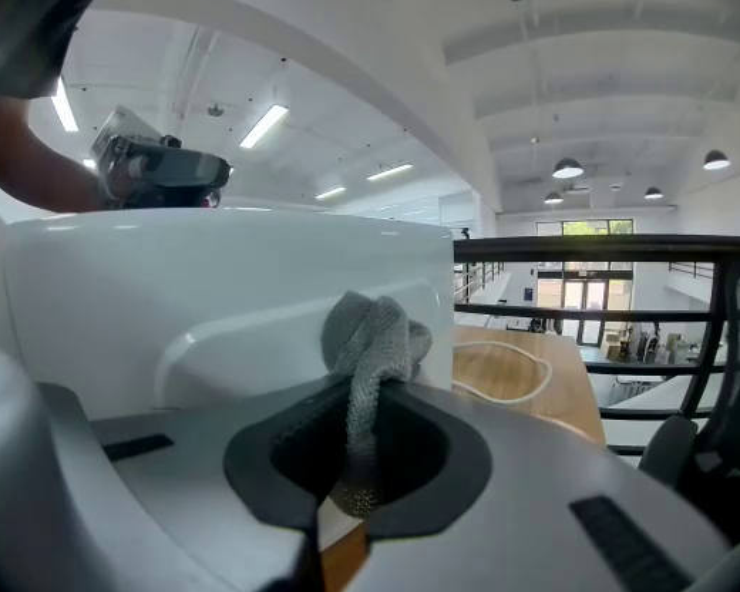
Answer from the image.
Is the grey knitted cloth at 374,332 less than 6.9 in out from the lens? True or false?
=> true
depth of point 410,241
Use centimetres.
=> Depth: 15.2 cm.
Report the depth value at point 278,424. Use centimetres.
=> 6.7 cm, roughly.
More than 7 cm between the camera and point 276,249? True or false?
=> true
